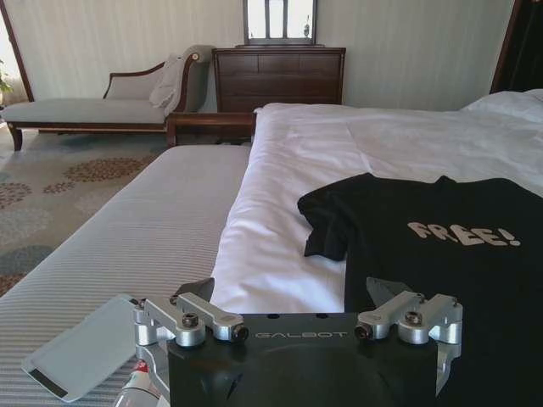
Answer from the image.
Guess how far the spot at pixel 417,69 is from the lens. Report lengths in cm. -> 333.0 cm.
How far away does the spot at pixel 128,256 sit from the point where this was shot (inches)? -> 32.4 in.
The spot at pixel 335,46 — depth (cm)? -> 327.9 cm.
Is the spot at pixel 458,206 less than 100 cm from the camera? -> Yes.
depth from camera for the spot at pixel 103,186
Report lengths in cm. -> 236.3 cm.
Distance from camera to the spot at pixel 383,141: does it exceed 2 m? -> No.
